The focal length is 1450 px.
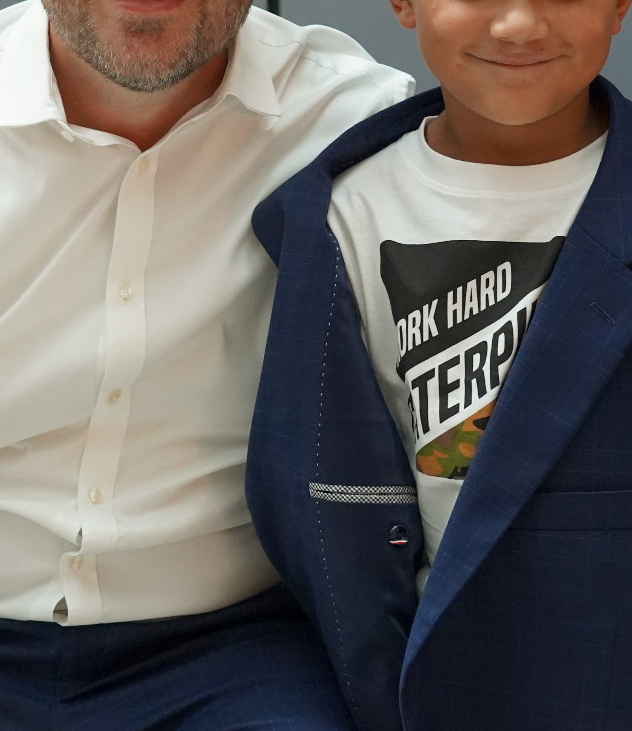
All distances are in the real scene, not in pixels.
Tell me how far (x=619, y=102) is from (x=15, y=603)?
0.66 m

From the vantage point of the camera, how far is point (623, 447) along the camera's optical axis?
1.06 meters

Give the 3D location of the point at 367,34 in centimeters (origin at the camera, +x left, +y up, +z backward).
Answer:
(-10, 65, -280)

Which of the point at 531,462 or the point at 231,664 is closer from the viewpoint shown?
the point at 531,462

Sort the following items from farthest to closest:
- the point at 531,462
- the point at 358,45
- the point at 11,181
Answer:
the point at 358,45 > the point at 11,181 > the point at 531,462

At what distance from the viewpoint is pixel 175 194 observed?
4.11ft

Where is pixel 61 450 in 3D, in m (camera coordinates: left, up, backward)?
(0.22, -0.07, -1.26)

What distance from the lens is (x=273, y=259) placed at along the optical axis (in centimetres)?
121

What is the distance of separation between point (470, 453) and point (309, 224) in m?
0.22

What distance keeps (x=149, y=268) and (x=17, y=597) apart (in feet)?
1.01

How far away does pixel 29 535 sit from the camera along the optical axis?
1.27 meters

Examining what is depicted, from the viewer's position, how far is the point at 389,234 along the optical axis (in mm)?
1153

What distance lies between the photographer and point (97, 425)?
49.1 inches

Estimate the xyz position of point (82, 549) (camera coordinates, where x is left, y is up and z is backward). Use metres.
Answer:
(0.20, -0.16, -1.25)

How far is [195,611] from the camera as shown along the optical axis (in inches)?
51.1

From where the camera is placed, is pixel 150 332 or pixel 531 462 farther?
pixel 150 332

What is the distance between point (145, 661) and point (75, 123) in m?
0.47

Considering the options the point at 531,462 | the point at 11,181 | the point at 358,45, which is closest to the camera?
the point at 531,462

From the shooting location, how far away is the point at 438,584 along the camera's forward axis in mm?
1066

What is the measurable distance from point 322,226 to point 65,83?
0.31 m

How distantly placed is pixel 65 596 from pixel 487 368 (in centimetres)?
42

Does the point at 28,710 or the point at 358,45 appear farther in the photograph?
the point at 358,45

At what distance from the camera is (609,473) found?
1.06 m
